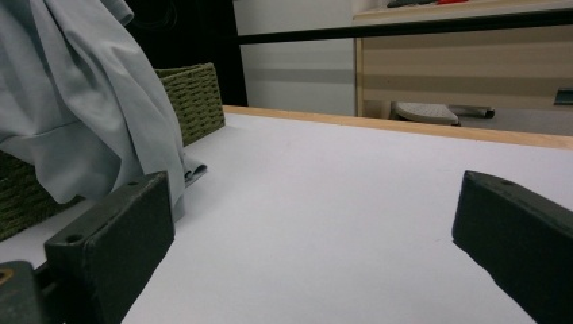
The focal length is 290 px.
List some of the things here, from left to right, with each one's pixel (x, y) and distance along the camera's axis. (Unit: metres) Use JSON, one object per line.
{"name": "gray cloth", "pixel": [81, 103], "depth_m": 0.287}
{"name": "green woven basket", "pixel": [193, 92], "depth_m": 0.504}

